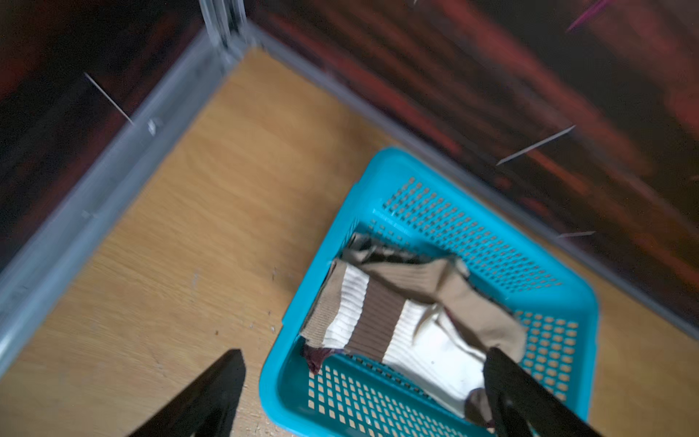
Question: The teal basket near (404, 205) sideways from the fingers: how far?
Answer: Just about 6.7 cm right.

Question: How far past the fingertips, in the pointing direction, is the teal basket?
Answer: The teal basket is 23.7 cm ahead.

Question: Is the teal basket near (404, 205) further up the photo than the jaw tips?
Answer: Yes.

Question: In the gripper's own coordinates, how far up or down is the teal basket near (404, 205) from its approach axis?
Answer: Go 4.4 cm down.

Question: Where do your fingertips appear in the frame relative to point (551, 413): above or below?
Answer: The fingertips appear above point (551, 413) in the frame.

